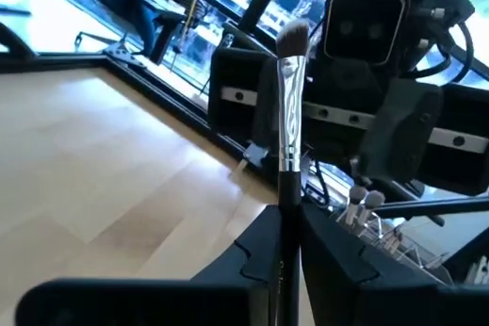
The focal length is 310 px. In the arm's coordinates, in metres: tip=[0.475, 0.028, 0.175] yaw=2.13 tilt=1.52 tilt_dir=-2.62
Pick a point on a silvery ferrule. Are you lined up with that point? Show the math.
Silvery ferrule: pixel (288, 124)
Spot straight below the gripper: (280, 218)
Gap right in the image ≈ -0.015 m (measured in the arm's xy plane; from this camera angle, the point appears right of the landing spot)
Gap up in the image ≈ 0.007 m
Image right, in the arm's axes = (cos(yaw), sin(yaw)) = (cos(2.13), sin(2.13)) = (-0.531, 0.848)
Image up, in the arm's axes = (-sin(yaw), cos(yaw)) = (-0.848, -0.531)
Move = gap right × image right + gap up × image up = -0.015 × (-0.531, 0.848) + 0.007 × (-0.848, -0.531) = (0.002, -0.016) m
New position = tip + move = (0.475, 0.028) + (0.002, -0.016) = (0.477, 0.012) m
Length of the move = √(0.002² + (-0.016)²) = 0.016 m
Lined up (within 0.02 m)? 0.016 < 0.02, so yes
